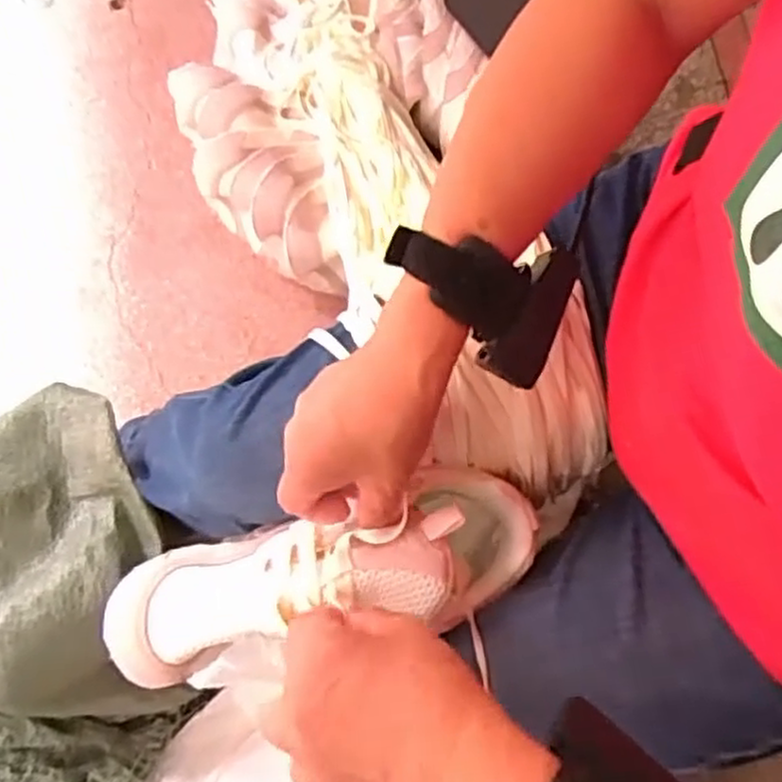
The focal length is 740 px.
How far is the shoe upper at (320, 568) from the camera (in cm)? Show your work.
Edge pixels: (109, 655), (537, 519)
Physical span ~ 26.0 cm
Span in pixels = sqrt((537 - 109)**2 + (655 - 519)**2) = 449 px
Distance = focal length * physical span / span in pixels = 740 * 26.0 / 449 = 42.9 cm
